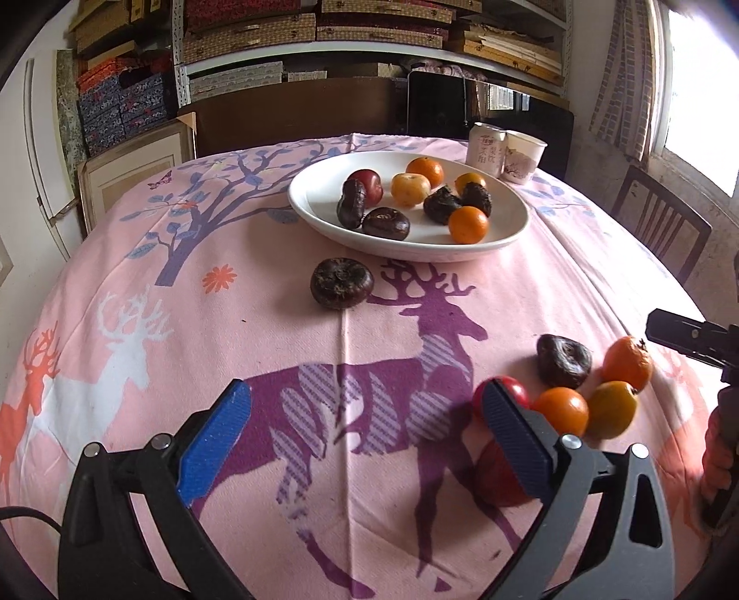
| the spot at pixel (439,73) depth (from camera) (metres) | 0.903 |
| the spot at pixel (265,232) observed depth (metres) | 0.263 |
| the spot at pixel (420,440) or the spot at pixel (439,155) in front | spot at pixel (420,440) |
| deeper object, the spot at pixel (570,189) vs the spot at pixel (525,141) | spot at pixel (570,189) |
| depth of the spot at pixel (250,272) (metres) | 0.220 |
